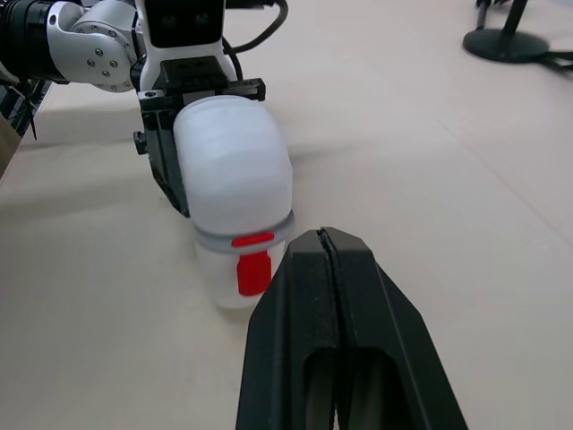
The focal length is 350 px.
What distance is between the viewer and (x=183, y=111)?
6.36 inches

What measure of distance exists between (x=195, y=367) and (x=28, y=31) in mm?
275

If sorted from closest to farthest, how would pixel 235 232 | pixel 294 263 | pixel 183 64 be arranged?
1. pixel 294 263
2. pixel 235 232
3. pixel 183 64

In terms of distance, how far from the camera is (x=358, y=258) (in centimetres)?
7.3

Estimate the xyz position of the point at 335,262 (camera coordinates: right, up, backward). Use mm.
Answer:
(9, -10, -71)

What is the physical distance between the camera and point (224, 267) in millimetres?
153

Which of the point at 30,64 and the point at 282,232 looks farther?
the point at 30,64

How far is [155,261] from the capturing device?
21.4 cm

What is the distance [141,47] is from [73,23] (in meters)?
0.05

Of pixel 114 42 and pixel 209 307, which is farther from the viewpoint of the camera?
pixel 114 42

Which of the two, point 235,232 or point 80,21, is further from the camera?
point 80,21

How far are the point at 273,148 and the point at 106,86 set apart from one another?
21.8 centimetres

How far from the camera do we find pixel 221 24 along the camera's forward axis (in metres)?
0.20

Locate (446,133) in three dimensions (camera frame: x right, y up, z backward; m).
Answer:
(0.144, 0.075, -0.321)

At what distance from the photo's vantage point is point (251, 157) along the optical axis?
0.14 m

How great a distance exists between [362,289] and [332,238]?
0.02m

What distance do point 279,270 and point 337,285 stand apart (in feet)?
0.05

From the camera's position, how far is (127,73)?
27.2 cm

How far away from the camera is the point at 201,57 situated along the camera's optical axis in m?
0.21

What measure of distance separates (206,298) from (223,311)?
0.045 ft

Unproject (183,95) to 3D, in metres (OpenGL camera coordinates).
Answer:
(-0.059, 0.067, -0.195)

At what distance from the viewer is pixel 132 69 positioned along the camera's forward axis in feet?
0.85

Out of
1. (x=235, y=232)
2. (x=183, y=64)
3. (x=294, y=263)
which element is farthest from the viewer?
(x=183, y=64)
